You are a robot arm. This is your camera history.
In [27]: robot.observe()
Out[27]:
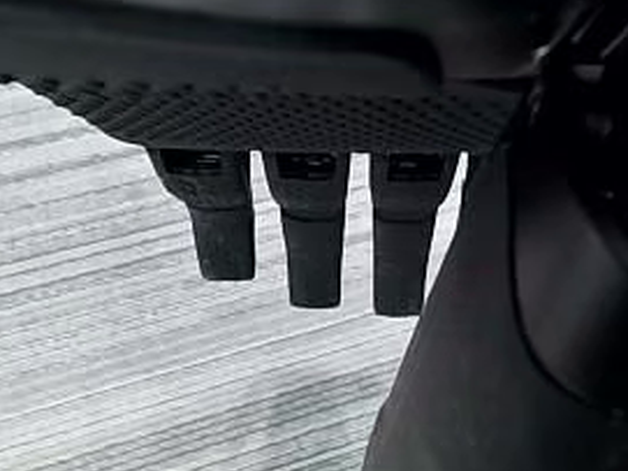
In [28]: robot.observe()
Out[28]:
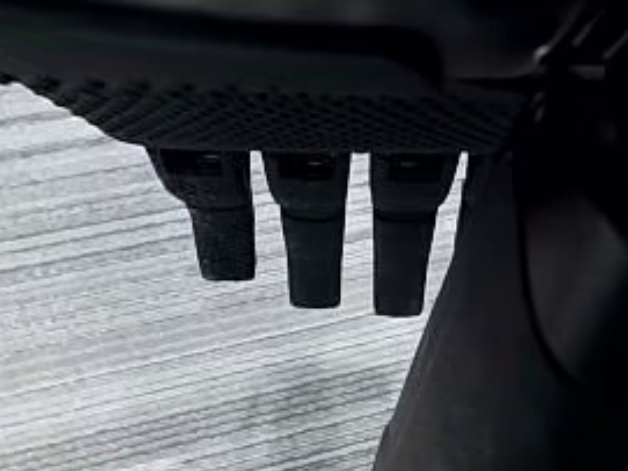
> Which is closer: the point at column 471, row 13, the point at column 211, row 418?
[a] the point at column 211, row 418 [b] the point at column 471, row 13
[b] the point at column 471, row 13
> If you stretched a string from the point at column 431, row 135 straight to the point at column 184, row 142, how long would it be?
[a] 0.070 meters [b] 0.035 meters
[b] 0.035 meters
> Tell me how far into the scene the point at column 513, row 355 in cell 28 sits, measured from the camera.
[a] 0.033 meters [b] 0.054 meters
[b] 0.054 meters
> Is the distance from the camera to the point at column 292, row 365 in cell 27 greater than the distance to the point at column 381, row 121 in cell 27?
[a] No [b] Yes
[b] Yes
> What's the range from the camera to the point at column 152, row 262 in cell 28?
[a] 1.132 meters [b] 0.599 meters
[b] 0.599 meters
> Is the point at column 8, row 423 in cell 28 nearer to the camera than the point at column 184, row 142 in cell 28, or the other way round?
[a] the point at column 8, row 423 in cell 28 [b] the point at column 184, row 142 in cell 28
[b] the point at column 184, row 142 in cell 28
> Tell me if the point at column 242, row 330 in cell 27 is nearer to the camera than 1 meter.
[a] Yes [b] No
[a] Yes
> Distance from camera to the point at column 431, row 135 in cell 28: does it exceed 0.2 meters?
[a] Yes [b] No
[b] No
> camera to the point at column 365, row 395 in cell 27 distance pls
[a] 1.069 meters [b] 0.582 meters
[b] 0.582 meters
